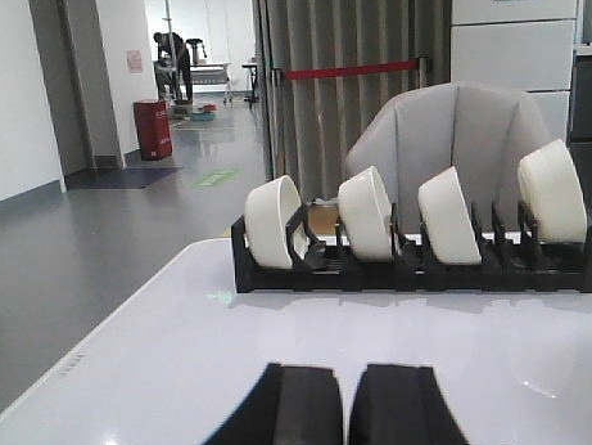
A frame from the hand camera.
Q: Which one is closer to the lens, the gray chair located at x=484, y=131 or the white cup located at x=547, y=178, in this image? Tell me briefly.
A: the white cup
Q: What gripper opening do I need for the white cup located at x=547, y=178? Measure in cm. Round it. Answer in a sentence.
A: It measures about 6 cm.
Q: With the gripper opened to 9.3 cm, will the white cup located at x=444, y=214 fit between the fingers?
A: Yes.
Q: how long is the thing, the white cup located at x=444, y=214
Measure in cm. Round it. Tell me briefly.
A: About 10 cm.
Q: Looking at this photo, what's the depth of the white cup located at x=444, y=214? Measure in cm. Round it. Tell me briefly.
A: About 67 cm from the camera.
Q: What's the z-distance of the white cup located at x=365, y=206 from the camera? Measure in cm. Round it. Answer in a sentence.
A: The white cup located at x=365, y=206 sits about 70 cm away.
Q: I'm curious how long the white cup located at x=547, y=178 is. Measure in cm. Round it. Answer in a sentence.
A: I'd put the white cup located at x=547, y=178 at 11 cm.
